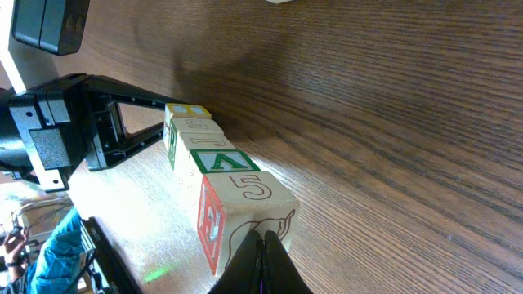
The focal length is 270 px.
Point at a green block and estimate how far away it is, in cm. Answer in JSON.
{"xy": [216, 160], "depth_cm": 12.6}
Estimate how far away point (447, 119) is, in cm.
10.7
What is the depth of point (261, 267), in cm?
7.7
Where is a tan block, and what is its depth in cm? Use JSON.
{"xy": [248, 203], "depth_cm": 9.4}
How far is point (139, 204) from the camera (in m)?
0.35
